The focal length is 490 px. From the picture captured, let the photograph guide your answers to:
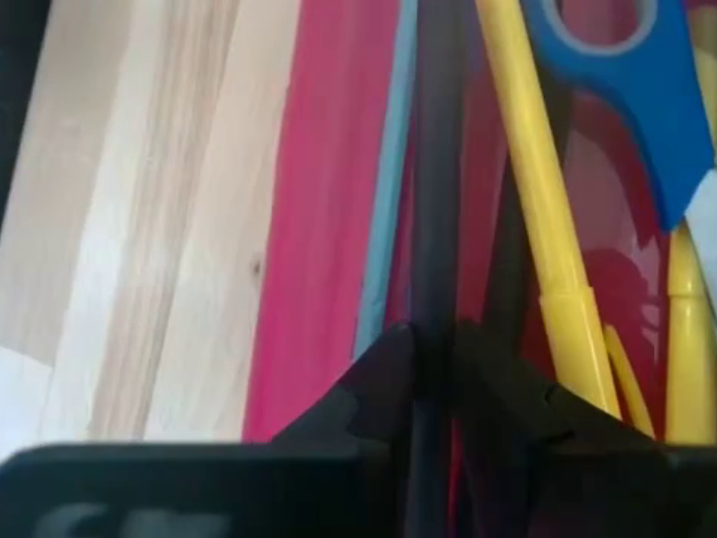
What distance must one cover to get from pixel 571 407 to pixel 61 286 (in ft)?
0.584

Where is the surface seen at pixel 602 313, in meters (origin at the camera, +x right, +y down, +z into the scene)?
(0.055, 0.010, 0.104)

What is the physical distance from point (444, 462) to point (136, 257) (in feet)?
0.402

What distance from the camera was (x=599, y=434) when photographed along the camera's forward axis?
2.22 inches

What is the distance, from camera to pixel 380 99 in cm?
13.3

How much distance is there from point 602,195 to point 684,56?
3.1 cm

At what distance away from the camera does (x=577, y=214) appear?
108mm

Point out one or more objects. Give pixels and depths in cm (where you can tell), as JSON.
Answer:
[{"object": "thin black pen", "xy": [435, 195]}, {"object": "scissors", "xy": [690, 121], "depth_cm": 8.7}]

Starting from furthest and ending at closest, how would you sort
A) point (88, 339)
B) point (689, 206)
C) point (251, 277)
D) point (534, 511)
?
point (88, 339) → point (251, 277) → point (689, 206) → point (534, 511)

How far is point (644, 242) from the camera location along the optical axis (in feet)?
0.334

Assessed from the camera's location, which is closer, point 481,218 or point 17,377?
point 481,218

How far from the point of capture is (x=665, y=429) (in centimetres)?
9.4

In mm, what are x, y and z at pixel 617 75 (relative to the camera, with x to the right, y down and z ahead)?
(52, -39, 92)

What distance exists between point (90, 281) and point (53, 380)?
38 mm

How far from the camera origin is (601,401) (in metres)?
0.084

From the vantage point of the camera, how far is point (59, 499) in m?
0.037

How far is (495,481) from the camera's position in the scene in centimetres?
7.5

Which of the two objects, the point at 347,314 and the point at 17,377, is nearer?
the point at 347,314
